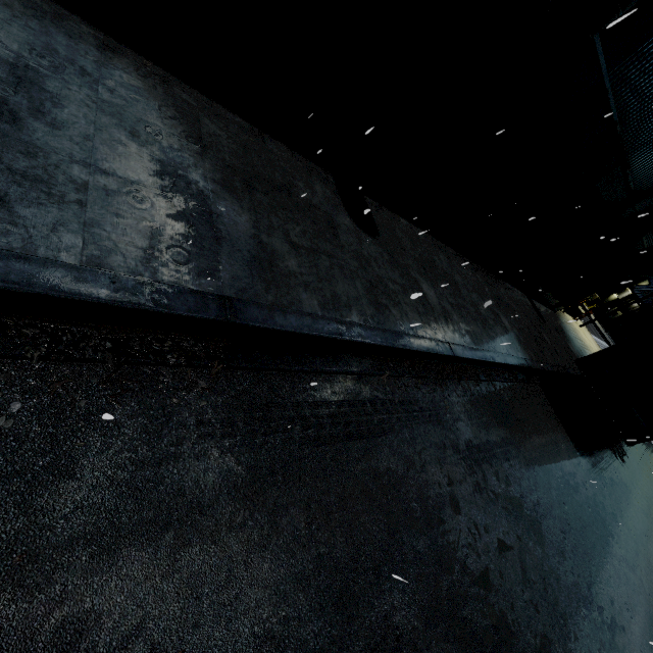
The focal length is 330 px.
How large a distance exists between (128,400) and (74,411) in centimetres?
35

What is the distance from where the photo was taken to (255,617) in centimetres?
248

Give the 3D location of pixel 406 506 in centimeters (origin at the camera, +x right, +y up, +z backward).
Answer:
(100, -226, -409)

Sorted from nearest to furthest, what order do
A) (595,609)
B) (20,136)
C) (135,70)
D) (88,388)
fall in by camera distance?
(88,388)
(20,136)
(135,70)
(595,609)

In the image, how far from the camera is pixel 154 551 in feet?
7.50

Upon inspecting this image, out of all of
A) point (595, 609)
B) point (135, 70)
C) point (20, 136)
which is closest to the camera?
point (20, 136)

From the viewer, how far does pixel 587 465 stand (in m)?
9.87

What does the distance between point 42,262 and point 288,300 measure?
2.38 m

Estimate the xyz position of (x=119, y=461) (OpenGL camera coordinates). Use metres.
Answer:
(-1.53, -1.00, -2.41)

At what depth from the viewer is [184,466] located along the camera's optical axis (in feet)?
8.77

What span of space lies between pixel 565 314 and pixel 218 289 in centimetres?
2772

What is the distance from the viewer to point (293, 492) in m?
3.19

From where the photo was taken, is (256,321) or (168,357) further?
(256,321)

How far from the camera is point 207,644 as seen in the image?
2225 mm

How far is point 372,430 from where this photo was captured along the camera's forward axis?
14.4 ft

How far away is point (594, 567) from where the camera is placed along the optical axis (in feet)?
22.0

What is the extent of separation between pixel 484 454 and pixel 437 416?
1.37m

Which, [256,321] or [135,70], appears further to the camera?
[135,70]

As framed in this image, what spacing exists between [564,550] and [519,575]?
2.19 meters

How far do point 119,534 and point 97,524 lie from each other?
0.16 metres

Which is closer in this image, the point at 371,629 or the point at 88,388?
the point at 88,388

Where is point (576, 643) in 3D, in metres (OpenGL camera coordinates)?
(3.84, -4.86, -5.00)

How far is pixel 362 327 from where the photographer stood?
496 cm
